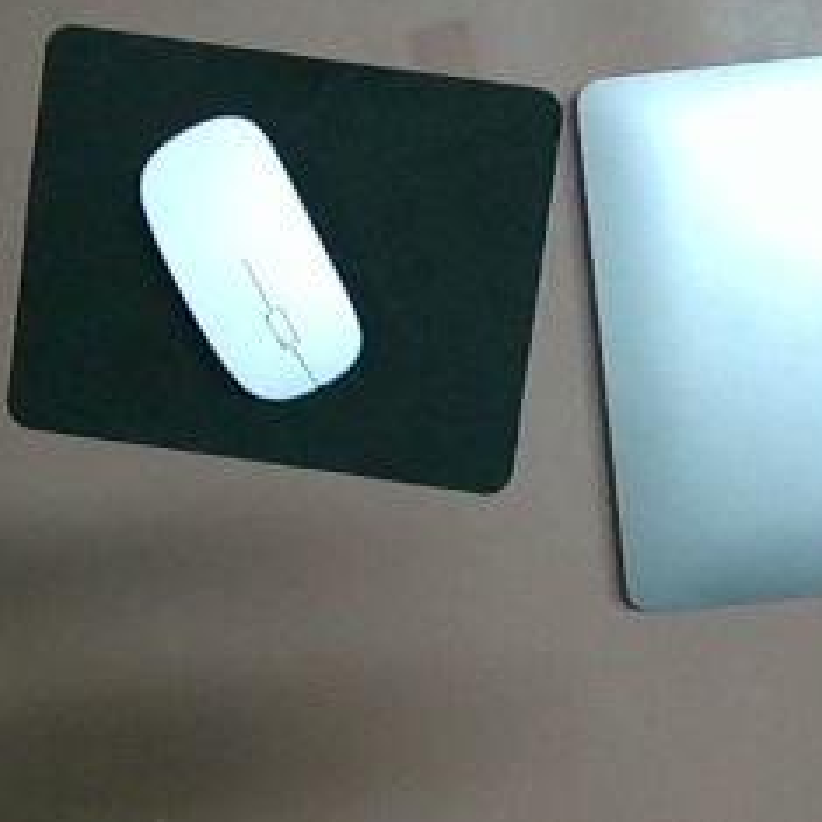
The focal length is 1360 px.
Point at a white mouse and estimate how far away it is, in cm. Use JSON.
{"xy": [239, 246], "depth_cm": 51.6}
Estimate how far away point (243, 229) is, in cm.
51.7
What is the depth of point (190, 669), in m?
0.555
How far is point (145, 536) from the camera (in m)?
0.551
